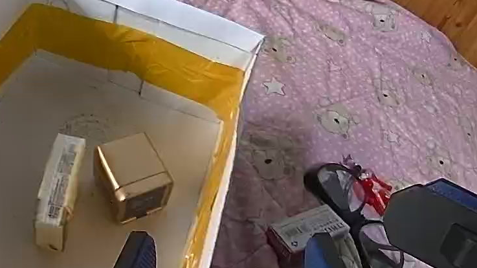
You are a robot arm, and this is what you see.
Would taping a card over the right half of the image leave the gold box seen at [130, 171] mostly uncovered? Format: JSON
Answer:
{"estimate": "yes"}
Bucketing x into two bins where bin 0 is the left half, which does the gold box seen at [130, 171] fall in, column 1 or column 0? Format: JSON
Answer:
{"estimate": "column 0"}
